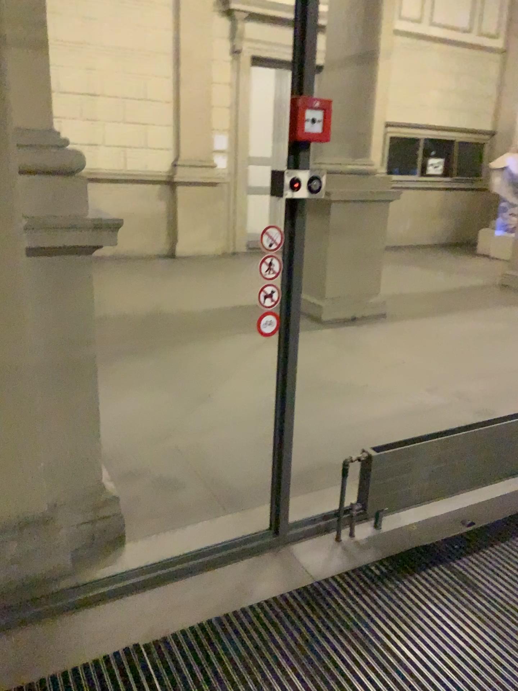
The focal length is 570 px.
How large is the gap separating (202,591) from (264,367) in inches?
97.7

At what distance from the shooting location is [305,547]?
2.37 m

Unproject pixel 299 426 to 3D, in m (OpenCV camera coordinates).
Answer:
(0.25, 0.53, 3.44)

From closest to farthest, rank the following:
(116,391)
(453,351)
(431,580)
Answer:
(431,580), (116,391), (453,351)

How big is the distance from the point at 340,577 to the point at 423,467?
25.3 inches

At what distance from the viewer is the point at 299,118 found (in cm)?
189

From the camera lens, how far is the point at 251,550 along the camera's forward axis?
2.32 metres

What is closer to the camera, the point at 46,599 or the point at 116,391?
the point at 46,599

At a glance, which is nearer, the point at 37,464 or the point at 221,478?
the point at 37,464

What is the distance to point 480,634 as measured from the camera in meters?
1.96

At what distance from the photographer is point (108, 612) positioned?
199cm

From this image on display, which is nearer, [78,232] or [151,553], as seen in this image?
[78,232]

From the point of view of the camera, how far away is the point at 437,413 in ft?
12.2

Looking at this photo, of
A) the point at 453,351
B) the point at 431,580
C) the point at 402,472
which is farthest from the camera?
the point at 453,351

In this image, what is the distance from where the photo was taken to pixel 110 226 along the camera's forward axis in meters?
2.02

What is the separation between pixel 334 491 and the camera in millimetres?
2818

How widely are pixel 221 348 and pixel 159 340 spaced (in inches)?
22.2

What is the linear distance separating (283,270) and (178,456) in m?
1.46

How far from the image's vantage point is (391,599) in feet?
6.89

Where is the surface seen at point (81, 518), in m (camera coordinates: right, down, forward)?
(-0.69, 0.71, 2.25)

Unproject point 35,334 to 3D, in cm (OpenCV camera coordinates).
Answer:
(-78, -1, 200)

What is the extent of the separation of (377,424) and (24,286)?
7.65 feet

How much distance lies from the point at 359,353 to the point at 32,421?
331 cm
